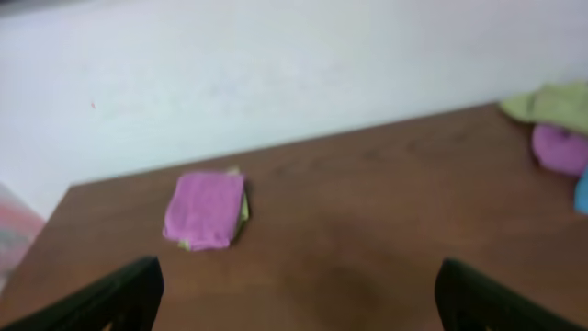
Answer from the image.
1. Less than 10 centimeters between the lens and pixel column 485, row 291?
Yes.
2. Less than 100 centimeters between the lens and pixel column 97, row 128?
Yes.
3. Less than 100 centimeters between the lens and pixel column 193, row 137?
Yes.
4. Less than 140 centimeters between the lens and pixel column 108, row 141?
Yes.
